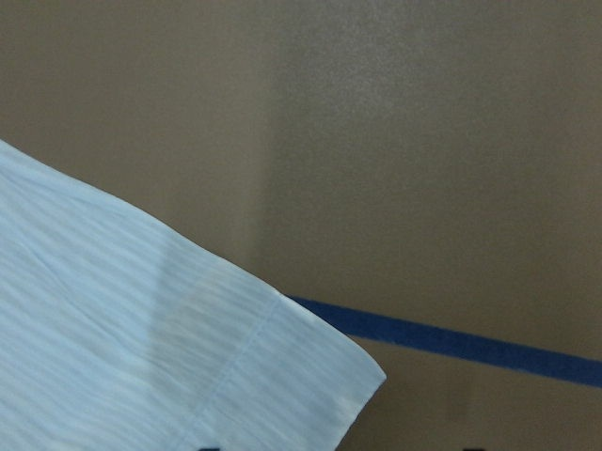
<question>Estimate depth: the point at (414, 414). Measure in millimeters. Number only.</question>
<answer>166</answer>
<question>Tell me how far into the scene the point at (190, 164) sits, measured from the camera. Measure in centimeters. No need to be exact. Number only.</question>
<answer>17</answer>
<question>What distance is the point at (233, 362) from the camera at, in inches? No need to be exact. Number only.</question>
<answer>7</answer>
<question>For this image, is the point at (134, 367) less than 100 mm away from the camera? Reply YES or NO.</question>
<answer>NO</answer>
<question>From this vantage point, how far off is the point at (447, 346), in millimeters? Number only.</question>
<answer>167</answer>
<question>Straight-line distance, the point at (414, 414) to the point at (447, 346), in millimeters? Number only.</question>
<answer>29</answer>
